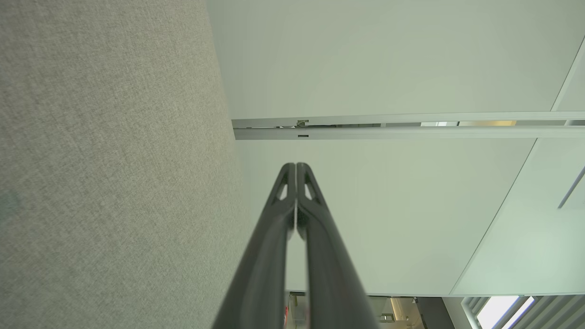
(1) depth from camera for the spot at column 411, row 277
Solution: It's roughly 99.8 cm from the lens.
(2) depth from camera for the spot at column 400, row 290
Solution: It's roughly 105.2 cm from the lens.
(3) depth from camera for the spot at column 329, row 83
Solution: It's roughly 62.6 cm from the lens.
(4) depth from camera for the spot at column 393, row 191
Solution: It's roughly 78.1 cm from the lens.
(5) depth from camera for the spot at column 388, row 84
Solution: It's roughly 61.1 cm from the lens.
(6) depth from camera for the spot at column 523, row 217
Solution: It's roughly 79.2 cm from the lens.
